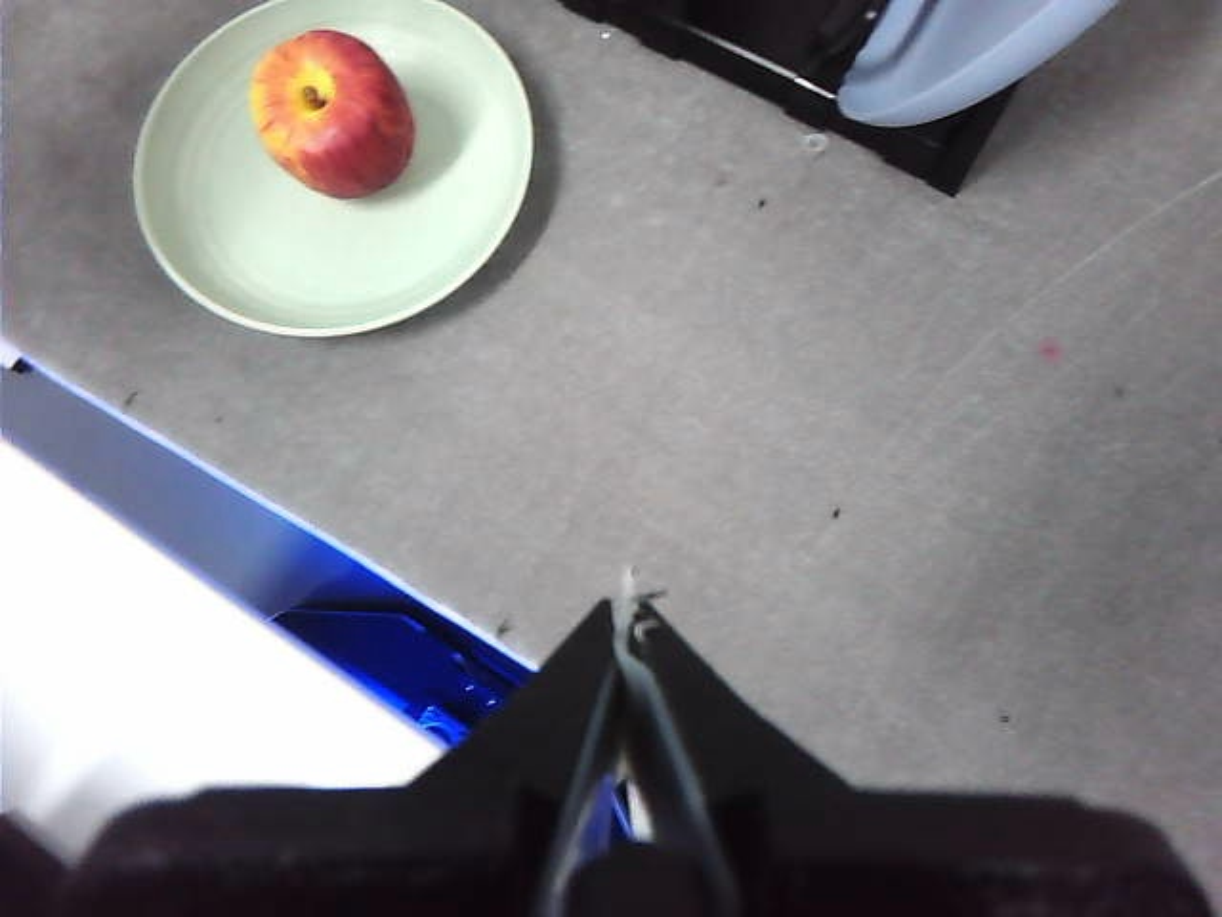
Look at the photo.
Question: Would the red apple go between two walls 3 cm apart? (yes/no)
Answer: no

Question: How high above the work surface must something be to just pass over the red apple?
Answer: around 7.2 cm

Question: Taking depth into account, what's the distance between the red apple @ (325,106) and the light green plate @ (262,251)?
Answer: around 8.7 cm

